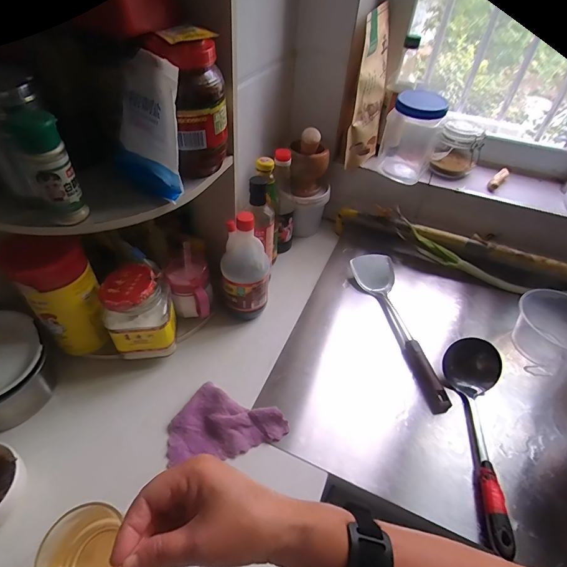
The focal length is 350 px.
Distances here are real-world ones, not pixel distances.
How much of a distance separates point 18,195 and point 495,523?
2.350 ft

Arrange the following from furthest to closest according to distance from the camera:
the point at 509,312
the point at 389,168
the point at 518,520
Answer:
the point at 389,168 → the point at 509,312 → the point at 518,520

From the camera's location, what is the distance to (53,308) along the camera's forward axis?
1.676ft

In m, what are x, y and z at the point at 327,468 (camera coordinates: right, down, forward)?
(0.062, 0.265, 0.513)

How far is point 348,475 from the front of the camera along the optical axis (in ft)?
1.668

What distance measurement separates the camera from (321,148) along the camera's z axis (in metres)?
0.752

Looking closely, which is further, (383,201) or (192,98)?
(383,201)

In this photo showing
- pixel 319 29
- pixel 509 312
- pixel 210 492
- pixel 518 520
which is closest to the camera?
pixel 210 492

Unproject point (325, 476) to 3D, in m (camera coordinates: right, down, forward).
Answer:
(0.060, 0.276, 0.511)

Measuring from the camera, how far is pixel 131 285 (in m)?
0.523

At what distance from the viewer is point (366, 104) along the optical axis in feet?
2.420

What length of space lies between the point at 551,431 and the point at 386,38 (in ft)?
2.506

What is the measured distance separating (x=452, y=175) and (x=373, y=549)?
76.5 cm

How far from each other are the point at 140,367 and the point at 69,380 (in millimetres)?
114

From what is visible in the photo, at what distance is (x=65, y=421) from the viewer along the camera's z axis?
58.7cm

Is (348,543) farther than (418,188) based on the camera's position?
No

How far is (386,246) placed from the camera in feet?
2.815

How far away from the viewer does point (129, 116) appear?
41.4 centimetres

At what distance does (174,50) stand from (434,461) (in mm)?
632

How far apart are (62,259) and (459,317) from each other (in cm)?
71.7

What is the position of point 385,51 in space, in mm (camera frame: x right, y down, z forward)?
(207, -471, 721)

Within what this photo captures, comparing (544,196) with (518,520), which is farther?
(544,196)

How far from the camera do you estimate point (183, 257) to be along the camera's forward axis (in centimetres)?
64.7
